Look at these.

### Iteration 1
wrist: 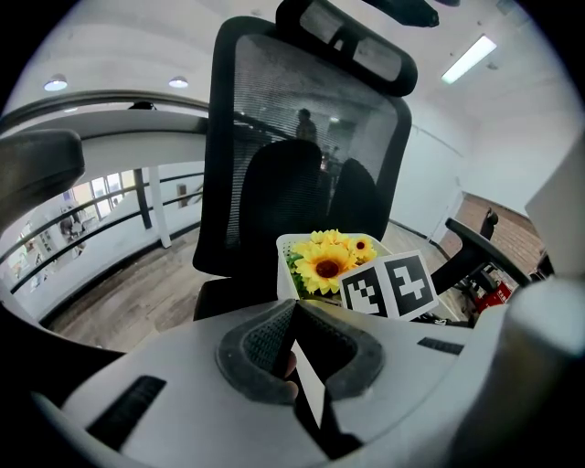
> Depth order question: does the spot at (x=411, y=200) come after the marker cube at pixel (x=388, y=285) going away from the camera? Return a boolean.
true
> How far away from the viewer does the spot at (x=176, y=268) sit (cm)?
about 69.5 cm
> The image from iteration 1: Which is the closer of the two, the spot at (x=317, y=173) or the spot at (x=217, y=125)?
the spot at (x=217, y=125)
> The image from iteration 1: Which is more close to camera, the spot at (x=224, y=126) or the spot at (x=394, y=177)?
the spot at (x=224, y=126)

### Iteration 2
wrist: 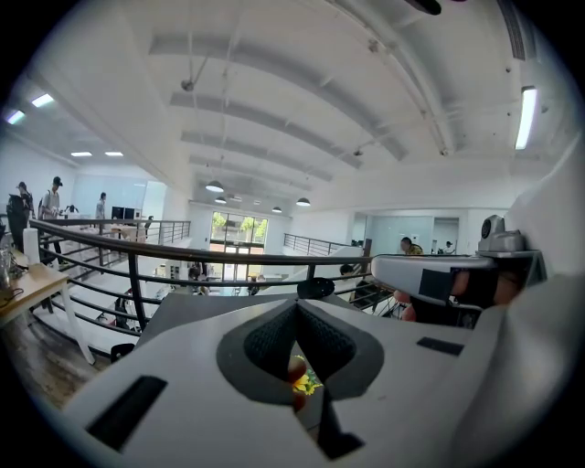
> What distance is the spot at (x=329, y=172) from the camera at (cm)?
about 496.1 cm
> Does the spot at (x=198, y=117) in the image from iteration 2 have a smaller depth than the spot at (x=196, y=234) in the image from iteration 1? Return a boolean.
false
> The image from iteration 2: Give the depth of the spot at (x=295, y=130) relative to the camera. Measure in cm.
about 293.5 cm
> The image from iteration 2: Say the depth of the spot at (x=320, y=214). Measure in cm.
about 570.4 cm
